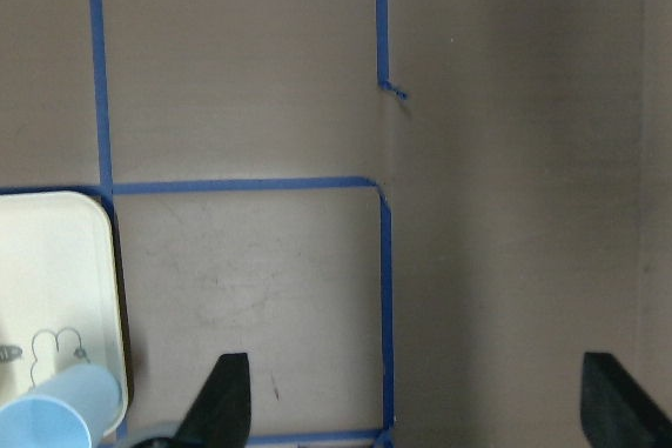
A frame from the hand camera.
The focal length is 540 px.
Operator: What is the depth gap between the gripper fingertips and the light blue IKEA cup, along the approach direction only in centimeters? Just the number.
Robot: 27.7
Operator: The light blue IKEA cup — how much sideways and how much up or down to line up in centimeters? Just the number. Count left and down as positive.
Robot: +29.2, +18.8
